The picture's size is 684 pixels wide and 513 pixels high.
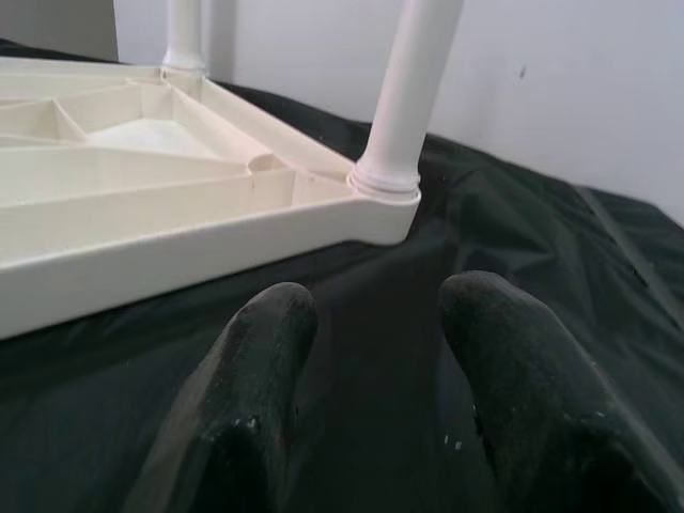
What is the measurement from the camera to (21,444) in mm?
121

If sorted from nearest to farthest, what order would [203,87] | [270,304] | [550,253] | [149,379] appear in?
[270,304] < [149,379] < [550,253] < [203,87]

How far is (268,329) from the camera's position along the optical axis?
2.91 inches

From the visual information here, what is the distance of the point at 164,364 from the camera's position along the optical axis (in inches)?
6.07

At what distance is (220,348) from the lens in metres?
0.072

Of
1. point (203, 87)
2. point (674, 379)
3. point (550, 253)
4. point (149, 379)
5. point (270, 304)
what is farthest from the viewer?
point (203, 87)

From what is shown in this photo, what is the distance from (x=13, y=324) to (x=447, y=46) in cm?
22.5

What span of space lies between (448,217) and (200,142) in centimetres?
22.5

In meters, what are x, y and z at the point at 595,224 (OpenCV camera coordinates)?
(0.214, -0.022, 0.363)

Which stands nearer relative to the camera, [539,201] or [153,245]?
[153,245]

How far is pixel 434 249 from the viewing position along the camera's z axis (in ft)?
0.888

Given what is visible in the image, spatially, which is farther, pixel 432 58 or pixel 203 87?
pixel 203 87

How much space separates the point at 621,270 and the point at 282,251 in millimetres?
237

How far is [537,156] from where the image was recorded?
468 millimetres

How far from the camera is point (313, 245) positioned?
0.227 meters

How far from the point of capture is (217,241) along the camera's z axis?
0.183 m

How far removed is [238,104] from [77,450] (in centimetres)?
30.4

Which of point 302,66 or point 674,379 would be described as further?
point 302,66

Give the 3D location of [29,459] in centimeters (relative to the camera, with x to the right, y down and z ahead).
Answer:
(-8.5, 5.7, 11.8)

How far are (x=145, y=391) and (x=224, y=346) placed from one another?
0.091 metres

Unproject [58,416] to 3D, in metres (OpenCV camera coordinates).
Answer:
(-0.086, 0.050, 0.130)

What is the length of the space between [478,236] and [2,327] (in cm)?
25.4

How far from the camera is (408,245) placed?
0.892ft
